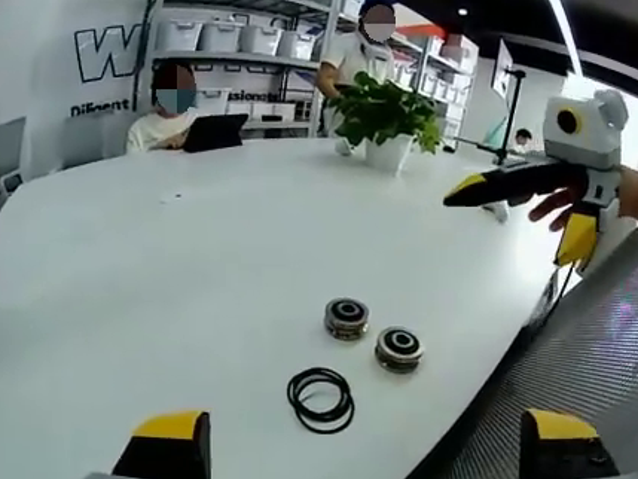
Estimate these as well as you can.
Estimate the depth separation of the point at (534, 249) relative to the point at (558, 372). Answer in centimeters. 36.1
Is the point at (219, 192) in front of the point at (317, 98), as seen from the camera? yes
How far is the point at (484, 386) from me, looking through this camera? Answer in centimeters. 23.7
